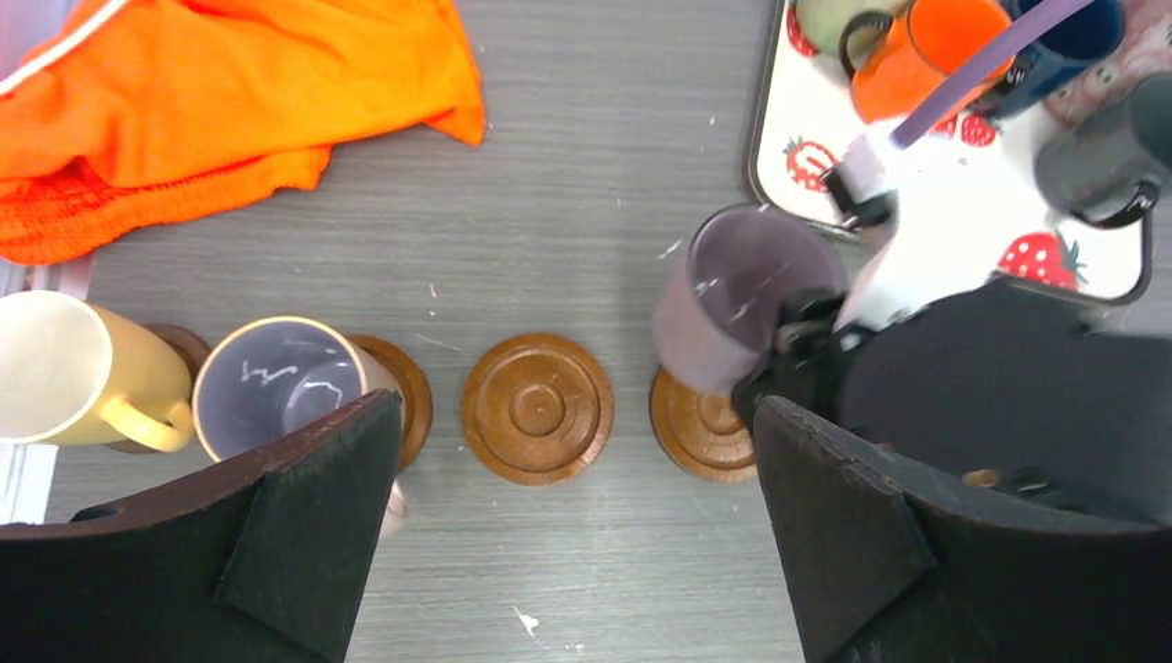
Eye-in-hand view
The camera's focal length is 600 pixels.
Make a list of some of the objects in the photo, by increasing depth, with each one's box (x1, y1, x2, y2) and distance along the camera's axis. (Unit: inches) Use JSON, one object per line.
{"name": "yellow mug", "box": [0, 290, 193, 452], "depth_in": 14.6}
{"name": "brown wooden coaster", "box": [105, 323, 211, 454], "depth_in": 16.3}
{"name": "brown wooden coaster", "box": [348, 334, 433, 471], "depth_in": 16.6}
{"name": "orange cloth", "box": [0, 0, 485, 264], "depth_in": 16.7}
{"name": "brown wooden coaster", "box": [462, 333, 614, 486], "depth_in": 16.9}
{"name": "dark gray mug", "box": [1034, 73, 1172, 229], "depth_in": 17.8}
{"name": "orange mug", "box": [839, 0, 1013, 123], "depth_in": 18.1}
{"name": "blue mug", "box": [974, 0, 1125, 119], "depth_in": 18.6}

